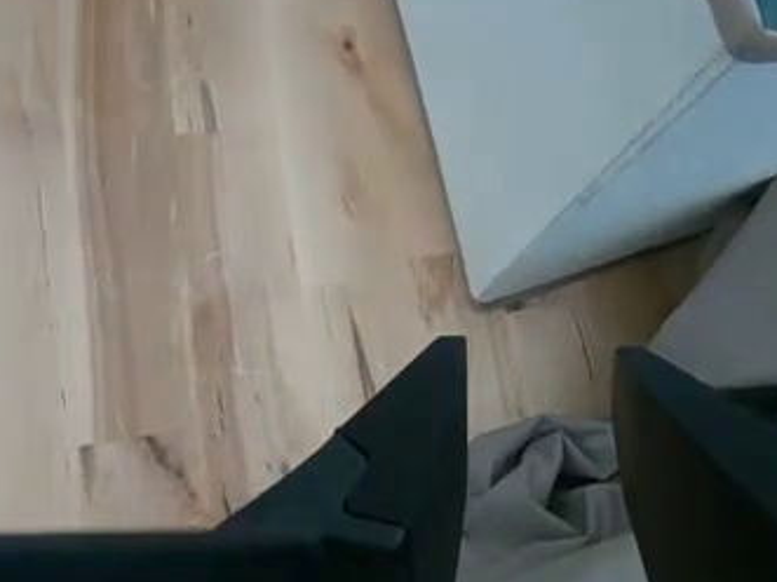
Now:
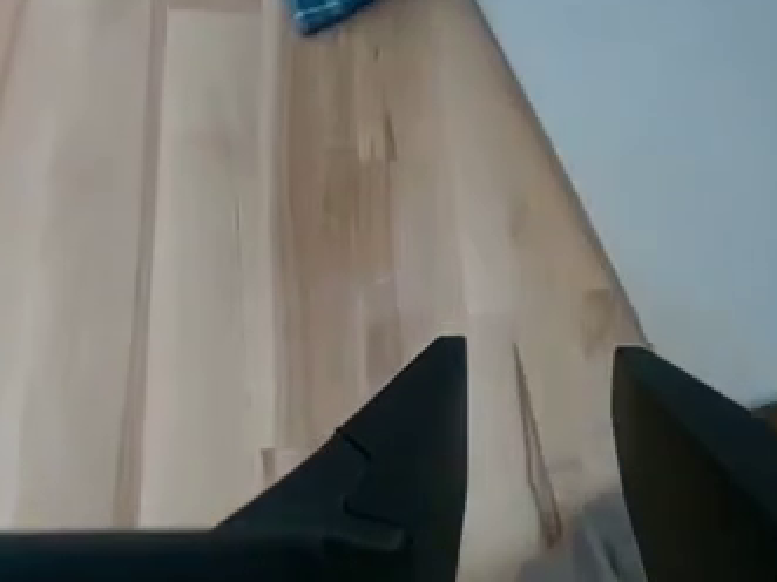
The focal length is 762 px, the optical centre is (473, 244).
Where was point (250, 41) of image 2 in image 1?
[44, 8]
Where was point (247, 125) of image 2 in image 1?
[46, 100]
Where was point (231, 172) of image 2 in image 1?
[29, 151]
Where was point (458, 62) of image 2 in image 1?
[280, 27]
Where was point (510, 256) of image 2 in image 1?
[343, 225]
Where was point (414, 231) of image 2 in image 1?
[239, 204]
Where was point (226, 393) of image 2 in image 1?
[35, 389]
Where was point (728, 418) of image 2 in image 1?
on the gripper
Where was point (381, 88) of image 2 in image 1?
[197, 56]
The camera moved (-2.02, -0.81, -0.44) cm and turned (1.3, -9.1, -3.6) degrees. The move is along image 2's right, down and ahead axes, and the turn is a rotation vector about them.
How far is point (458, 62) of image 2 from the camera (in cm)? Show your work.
In image 1: (280, 27)
Lens distortion: small
With the camera's turn undone = (280, 27) rotated by (-1.3, 9.1, 3.6) degrees = (418, 43)
Disparity in x = 418 - 458 = -40 px
Pixels from centre = 418 - 473 = -55 px
Depth = (focal length * move right - pixels from centre * move ahead) / disparity = (762 * (-2.02) - (-55) * (-0.44)) / (-40) = (-1539.24 - 24.2) / (-40) = -1563.44 / (-40) = 39.1 cm
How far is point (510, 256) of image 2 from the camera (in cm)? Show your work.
In image 1: (343, 225)
Lens distortion: small
With the camera's turn undone = (343, 225) rotated by (-1.3, 9.1, 3.6) degrees = (466, 238)
Disparity in x = 466 - 510 = -44 px
Pixels from centre = 466 - 473 = -7 px
Depth = (focal length * move right - pixels from centre * move ahead) / disparity = (762 * (-2.02) - (-7) * (-0.44)) / (-44) = (-1539.24 - 3.08) / (-44) = -1542.32 / (-44) = 35.1 cm
